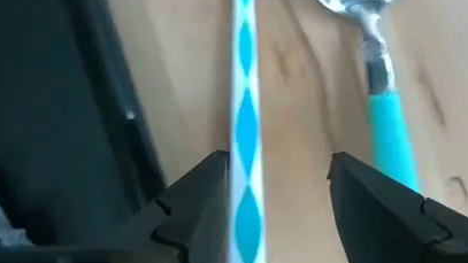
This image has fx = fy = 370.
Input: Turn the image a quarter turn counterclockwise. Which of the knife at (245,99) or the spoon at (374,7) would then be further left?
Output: the spoon
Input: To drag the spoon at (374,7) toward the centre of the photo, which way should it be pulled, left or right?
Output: left
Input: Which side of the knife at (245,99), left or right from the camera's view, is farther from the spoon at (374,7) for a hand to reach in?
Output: left
